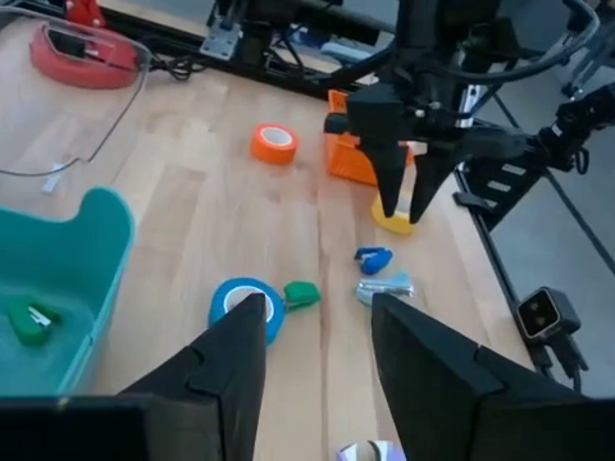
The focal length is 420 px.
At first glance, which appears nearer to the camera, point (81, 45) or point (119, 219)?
point (119, 219)

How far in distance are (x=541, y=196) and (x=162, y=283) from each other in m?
2.790

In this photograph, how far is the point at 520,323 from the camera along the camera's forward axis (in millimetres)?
460

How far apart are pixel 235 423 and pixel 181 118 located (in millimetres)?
541

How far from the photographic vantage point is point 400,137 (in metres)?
0.348

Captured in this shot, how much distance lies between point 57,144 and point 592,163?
3.701 meters

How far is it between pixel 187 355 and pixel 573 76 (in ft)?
16.313

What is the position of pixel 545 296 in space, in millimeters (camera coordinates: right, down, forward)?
(243, 68, 441)

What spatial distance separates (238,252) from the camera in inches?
16.25

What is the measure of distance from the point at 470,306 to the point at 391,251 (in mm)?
107

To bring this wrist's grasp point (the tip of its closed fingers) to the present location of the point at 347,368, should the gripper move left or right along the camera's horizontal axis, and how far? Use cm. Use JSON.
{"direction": "right", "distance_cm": 3.2}

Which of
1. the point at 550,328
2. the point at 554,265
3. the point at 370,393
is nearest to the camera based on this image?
the point at 370,393

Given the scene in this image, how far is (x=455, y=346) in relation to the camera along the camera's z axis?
0.248 ft

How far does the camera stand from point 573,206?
8.618ft

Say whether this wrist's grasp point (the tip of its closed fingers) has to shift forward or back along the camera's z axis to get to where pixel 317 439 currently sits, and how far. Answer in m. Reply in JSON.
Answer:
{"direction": "forward", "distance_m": 0.195}

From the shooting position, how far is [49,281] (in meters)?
0.303

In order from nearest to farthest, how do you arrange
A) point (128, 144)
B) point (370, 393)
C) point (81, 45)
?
point (370, 393) → point (128, 144) → point (81, 45)

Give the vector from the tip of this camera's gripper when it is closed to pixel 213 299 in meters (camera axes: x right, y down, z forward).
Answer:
(-0.081, 0.037, 0.228)

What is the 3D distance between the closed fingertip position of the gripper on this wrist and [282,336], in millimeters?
261

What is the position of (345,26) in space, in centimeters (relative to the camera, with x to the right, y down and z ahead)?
(8.4, -46.5, 95.4)

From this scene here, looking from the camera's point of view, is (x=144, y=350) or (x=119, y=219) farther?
(x=144, y=350)

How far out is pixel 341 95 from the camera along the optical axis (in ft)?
2.047

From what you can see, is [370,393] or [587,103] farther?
[587,103]

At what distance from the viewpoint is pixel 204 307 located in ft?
1.162

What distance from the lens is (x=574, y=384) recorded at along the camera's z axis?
15.99 inches

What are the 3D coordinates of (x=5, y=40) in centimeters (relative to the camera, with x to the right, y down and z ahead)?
(-42.3, -26.7, 55.0)

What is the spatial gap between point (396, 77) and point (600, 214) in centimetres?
289.2
